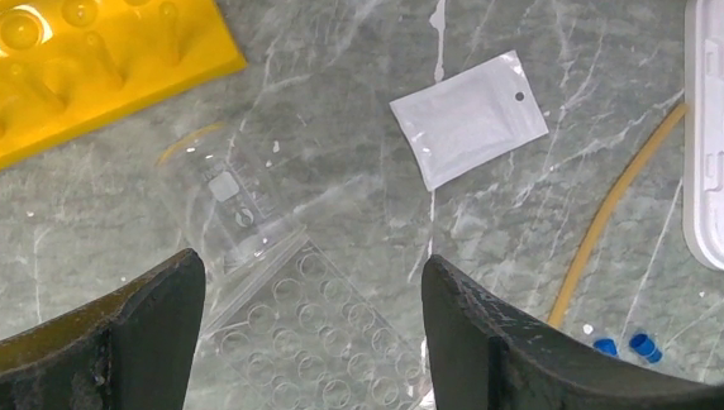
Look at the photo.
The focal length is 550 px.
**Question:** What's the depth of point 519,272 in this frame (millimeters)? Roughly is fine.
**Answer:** 360 mm

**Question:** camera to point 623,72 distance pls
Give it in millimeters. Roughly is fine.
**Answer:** 391 mm

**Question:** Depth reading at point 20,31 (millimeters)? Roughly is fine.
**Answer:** 270 mm

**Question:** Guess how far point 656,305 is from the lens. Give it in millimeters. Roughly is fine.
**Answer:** 389 mm

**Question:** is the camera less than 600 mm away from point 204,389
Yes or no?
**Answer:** yes

